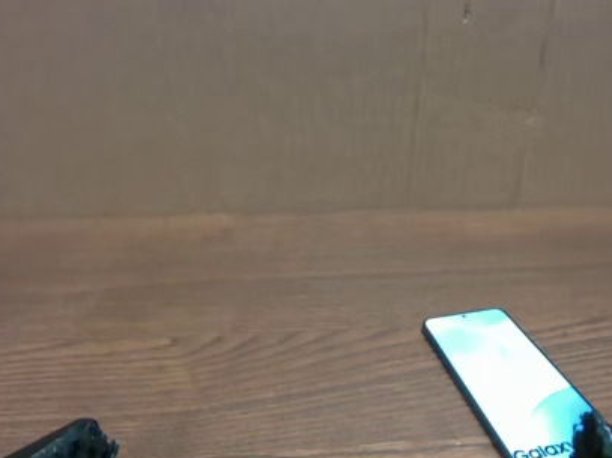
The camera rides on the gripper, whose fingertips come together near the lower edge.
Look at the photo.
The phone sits 26.8 cm from the gripper's fingertips.
